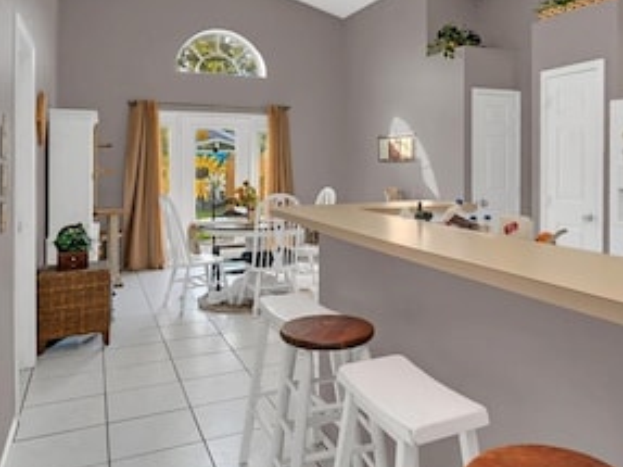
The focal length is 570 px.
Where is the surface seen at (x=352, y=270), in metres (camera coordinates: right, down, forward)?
(0.21, 0.16, 2.65)

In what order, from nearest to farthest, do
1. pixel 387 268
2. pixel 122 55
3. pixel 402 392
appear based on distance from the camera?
1. pixel 402 392
2. pixel 387 268
3. pixel 122 55

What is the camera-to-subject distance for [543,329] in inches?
56.2

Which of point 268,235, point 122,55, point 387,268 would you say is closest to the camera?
point 387,268

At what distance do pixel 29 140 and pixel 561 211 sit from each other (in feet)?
12.8

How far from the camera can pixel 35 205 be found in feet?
14.0

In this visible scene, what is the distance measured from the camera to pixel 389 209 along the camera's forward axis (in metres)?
3.60

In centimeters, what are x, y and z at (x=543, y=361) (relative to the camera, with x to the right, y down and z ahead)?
(60, 32, 143)

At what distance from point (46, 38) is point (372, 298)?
4.36m

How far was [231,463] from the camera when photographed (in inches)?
107

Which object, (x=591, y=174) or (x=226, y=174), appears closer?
(x=591, y=174)

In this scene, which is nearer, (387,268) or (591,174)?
(387,268)

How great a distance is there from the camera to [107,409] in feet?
11.1

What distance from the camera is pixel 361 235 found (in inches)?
77.9

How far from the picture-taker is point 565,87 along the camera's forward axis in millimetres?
4309

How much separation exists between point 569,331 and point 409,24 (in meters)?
5.80

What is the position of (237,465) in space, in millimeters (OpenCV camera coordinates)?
(-296, 997, 2703)

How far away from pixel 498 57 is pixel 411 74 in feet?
3.64

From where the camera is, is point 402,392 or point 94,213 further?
point 94,213

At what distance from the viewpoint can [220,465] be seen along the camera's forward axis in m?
2.72

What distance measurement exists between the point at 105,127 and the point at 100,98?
13.7 inches

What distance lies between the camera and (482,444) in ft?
5.49

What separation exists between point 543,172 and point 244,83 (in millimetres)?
4487
